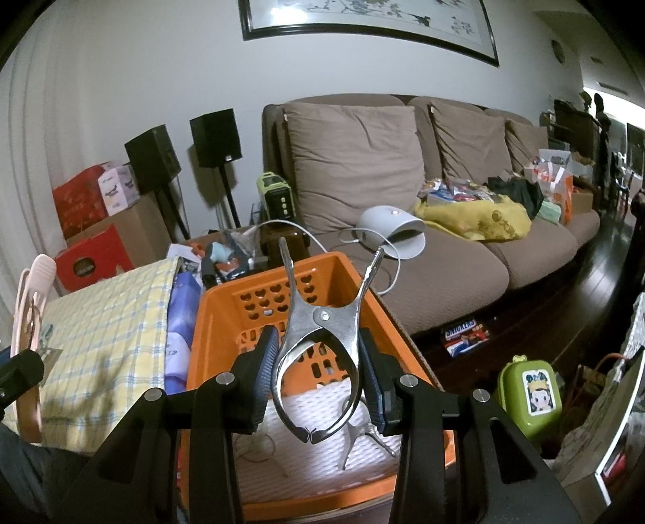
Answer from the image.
The camera sees the spot at [490, 221] at a depth of 635 millimeters.
Looking through the camera, the spot at [195, 108] is about 852 millimeters away.
The estimated depth of the spot at [492, 100] from the camera is 1075 millimeters.
The scene depth at the spot at [212, 118] is 755 millimeters.
The Euclidean distance from the spot at [212, 118] to the spot at [195, 108] measures 238 millimeters.
